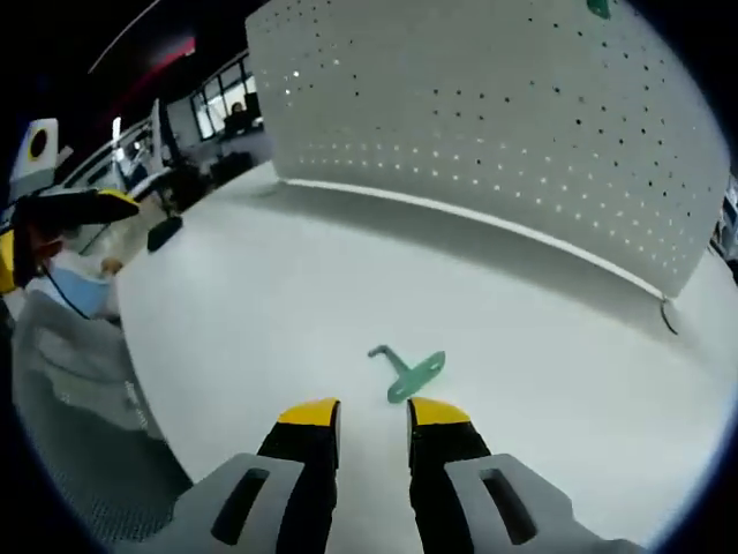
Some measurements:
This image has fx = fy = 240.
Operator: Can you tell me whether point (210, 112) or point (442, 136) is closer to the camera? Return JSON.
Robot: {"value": "point (442, 136)"}
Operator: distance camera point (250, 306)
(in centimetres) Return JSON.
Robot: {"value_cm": 21.0}
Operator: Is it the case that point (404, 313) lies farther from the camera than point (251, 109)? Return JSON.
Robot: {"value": false}
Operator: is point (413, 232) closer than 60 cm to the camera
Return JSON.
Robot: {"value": true}
